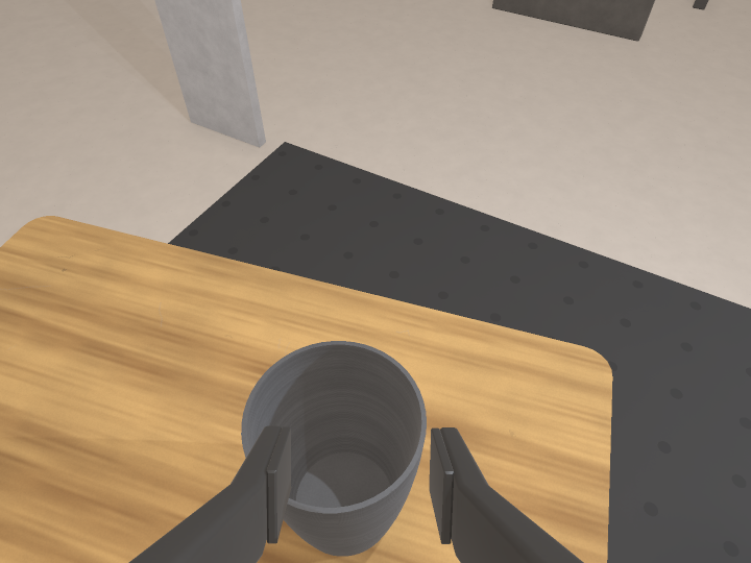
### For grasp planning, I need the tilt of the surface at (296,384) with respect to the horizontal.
88 degrees.

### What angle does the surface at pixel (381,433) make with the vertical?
7 degrees.

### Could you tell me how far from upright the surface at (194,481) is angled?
90 degrees.

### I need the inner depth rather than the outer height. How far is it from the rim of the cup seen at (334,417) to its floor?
8cm.

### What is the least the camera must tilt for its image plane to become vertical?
49 degrees.

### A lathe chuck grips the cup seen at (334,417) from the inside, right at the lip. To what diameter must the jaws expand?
6cm.

